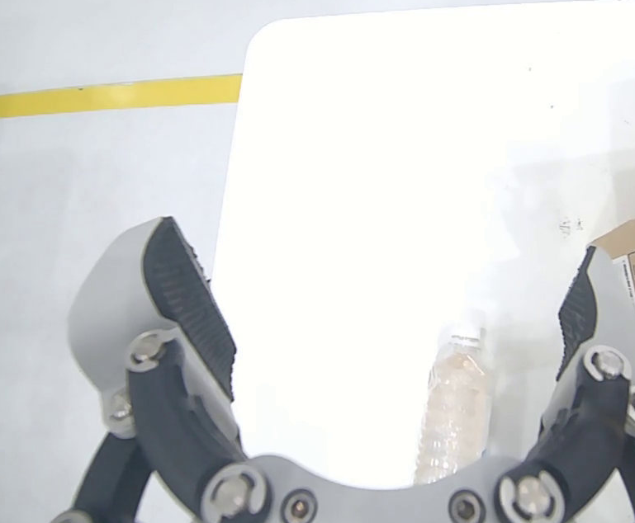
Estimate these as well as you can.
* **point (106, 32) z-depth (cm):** 147.1
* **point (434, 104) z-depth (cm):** 44.7
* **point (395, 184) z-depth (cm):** 45.0
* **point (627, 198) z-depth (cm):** 36.4
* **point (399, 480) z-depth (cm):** 40.6
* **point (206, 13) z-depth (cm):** 134.9
